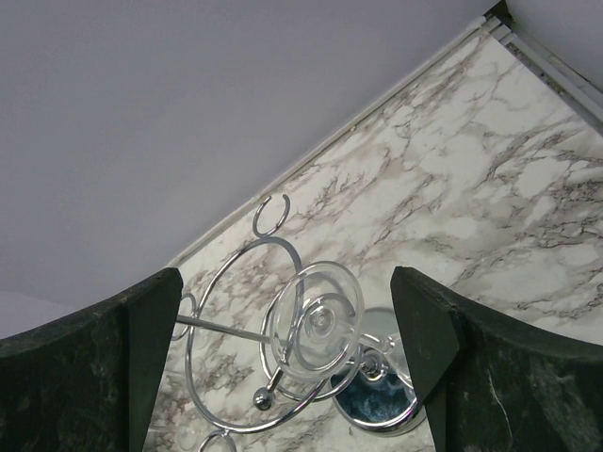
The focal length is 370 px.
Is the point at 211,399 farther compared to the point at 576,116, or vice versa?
the point at 211,399

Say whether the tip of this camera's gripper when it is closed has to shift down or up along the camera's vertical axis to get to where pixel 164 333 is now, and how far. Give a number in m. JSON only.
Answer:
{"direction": "down", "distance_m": 0.019}

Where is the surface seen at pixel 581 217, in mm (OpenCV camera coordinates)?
(286, -10, 377)

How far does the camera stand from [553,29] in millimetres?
470

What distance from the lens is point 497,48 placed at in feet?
1.75

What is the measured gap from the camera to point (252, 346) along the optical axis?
2.021 feet

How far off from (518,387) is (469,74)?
58.3 cm

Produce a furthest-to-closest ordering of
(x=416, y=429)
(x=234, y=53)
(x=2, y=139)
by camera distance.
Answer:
(x=2, y=139) > (x=234, y=53) > (x=416, y=429)

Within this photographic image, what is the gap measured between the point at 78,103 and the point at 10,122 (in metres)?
0.12

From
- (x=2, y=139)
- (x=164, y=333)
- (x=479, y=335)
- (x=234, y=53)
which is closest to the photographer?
(x=479, y=335)

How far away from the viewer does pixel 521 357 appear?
64 millimetres

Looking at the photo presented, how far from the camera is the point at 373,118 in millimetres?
648

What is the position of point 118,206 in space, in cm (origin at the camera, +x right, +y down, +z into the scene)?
(-38.4, -4.4, 76.6)

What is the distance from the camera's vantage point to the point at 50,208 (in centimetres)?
73.8

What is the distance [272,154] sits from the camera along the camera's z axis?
2.408 feet

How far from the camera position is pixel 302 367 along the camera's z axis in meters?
0.21

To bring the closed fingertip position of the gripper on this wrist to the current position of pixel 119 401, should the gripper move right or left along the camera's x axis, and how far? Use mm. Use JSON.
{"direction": "left", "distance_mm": 41}

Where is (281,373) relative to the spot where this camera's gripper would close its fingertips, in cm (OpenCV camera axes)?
(-0.6, 7.0, 7.4)

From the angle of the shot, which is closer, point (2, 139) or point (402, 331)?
point (402, 331)

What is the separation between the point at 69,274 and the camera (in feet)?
2.98

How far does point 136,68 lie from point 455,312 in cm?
60.9

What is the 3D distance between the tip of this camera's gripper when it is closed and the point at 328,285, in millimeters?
78

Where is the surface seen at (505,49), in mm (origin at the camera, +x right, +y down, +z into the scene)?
(288, -254, 522)

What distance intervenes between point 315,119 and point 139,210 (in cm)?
41.7

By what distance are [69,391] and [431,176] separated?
1.675 feet

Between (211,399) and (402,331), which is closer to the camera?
(402,331)

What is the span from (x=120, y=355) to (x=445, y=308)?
0.282 ft
